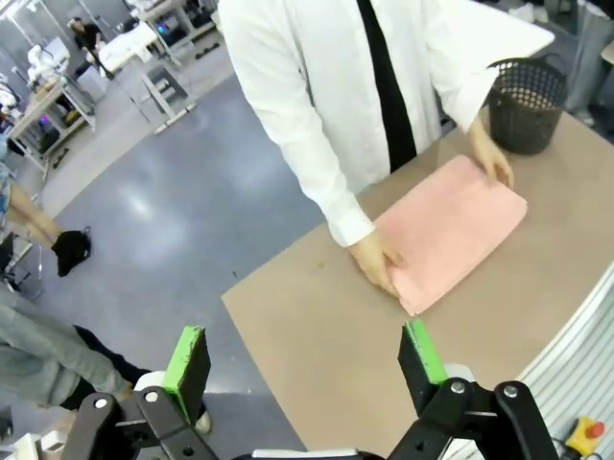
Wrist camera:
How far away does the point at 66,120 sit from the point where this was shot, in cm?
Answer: About 386.2 cm.
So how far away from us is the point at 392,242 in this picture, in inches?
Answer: About 31.9 in.
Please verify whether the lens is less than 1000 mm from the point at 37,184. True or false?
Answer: False.
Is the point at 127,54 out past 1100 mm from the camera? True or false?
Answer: True.
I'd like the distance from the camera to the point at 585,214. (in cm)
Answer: About 68.8 cm.
